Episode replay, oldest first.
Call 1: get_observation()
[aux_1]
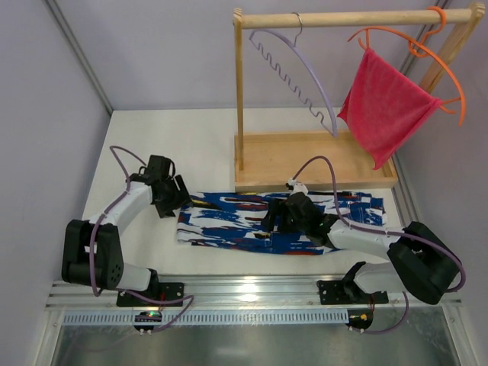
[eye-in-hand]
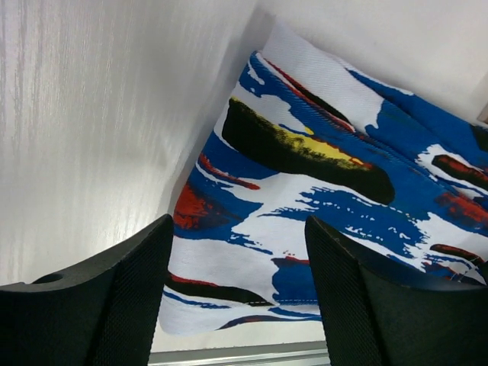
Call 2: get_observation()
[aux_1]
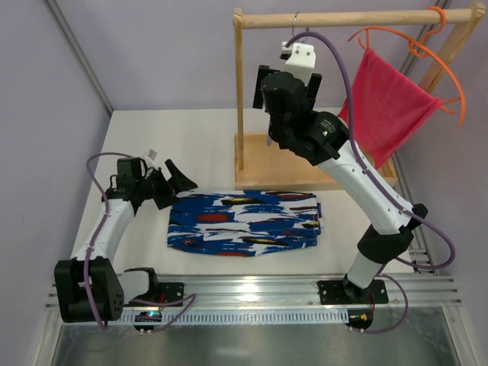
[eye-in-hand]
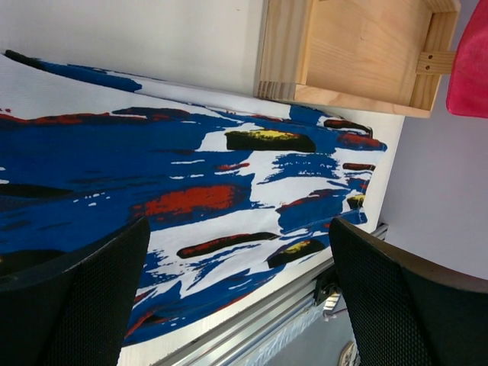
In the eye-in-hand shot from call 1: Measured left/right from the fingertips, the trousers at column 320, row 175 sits 51 mm right.
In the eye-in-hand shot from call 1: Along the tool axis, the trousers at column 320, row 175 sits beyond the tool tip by 41 mm.
